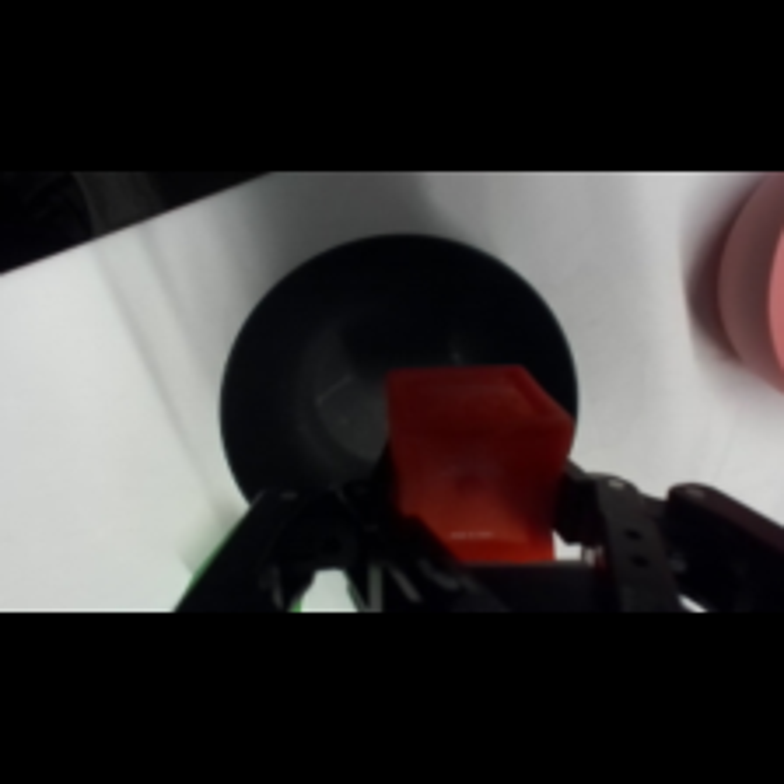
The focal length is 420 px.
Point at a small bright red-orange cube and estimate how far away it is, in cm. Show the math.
Pixel: (474, 460)
Edge pixels: (393, 465), (565, 465)
Apparent span = 565 − 393 = 172 px
True span ≈ 5.2 cm
Distance from the camera = focal length × true span / apparent span = 420 × 5.2 / 172 = 12.7 cm
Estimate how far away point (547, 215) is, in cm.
24.9
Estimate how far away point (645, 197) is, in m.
0.251
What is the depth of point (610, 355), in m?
0.272
